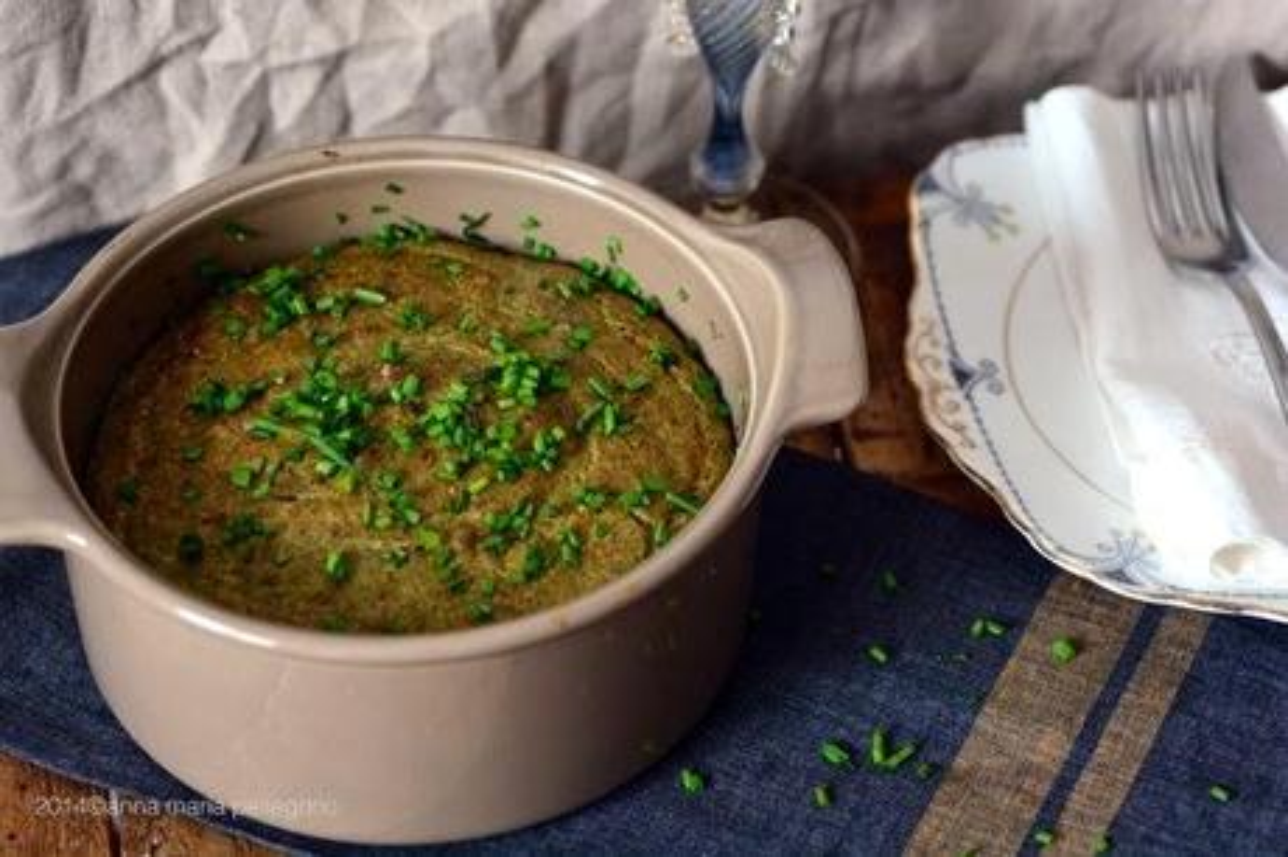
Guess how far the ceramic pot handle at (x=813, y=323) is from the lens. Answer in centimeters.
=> Roughly 71.5 centimeters.
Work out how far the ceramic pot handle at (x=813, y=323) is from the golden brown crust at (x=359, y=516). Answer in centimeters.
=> Somewhere around 11.7 centimeters.
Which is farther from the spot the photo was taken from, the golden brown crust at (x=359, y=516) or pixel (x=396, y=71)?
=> Pixel (x=396, y=71) lies farther out.
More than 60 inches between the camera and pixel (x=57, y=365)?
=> No.
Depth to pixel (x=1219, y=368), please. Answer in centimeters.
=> Pixel (x=1219, y=368) sits about 80.7 centimeters away.
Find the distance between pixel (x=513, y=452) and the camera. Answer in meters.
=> It's 0.729 meters away.
